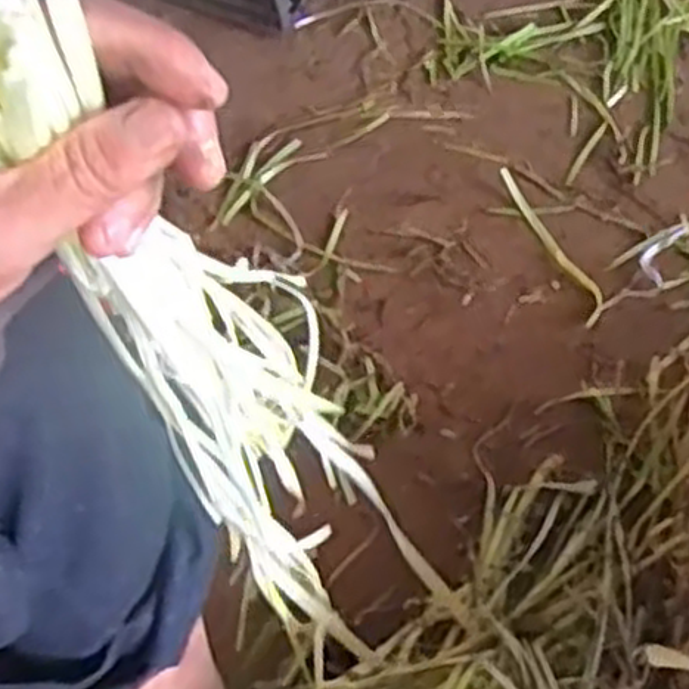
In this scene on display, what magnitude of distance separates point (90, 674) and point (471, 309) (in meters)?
0.506

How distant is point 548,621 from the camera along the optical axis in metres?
0.702

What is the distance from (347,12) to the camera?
116.4 centimetres

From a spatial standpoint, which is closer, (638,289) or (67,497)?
(67,497)

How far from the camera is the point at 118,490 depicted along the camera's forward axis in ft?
1.522

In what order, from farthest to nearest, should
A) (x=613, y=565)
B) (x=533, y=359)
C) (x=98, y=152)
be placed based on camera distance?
1. (x=533, y=359)
2. (x=613, y=565)
3. (x=98, y=152)

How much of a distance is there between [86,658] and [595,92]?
0.757 m

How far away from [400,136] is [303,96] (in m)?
0.124

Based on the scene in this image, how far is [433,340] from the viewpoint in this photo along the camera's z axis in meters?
0.907

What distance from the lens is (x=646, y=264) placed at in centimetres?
90.4

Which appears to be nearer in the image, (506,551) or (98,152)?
(98,152)

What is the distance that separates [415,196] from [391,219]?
0.036m

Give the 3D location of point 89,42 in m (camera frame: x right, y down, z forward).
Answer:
(-0.061, -0.072, 0.248)

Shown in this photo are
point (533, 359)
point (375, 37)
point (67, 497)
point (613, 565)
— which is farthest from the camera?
point (375, 37)

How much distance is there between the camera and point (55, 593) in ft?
1.525

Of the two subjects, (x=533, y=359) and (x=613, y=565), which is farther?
(x=533, y=359)

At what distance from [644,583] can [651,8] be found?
2.094ft

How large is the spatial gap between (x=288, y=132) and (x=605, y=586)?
56.4 cm

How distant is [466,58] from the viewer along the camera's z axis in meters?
1.077

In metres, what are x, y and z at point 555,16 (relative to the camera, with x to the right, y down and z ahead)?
(0.230, -0.357, 1.091)

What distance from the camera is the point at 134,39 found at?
0.247m

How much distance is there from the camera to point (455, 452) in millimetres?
845

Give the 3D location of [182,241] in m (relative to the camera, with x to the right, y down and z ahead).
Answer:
(-0.059, -0.039, 0.390)
